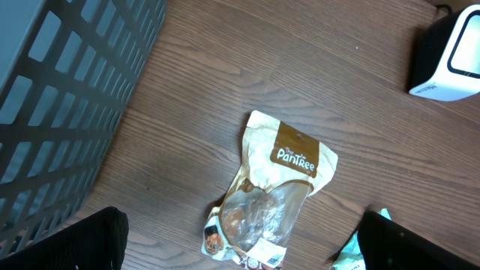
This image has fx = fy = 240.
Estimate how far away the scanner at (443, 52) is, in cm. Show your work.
Real size ≈ 13.0 cm
Endpoints: (443, 17), (443, 100)
Size in pixels = 100 − 17 = 83 px
Depth = focal length × real size / size in pixels = 240 × 13.0 / 83 = 37.6 cm
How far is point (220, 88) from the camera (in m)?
0.374
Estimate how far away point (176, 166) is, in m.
0.361
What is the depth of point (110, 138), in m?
0.323
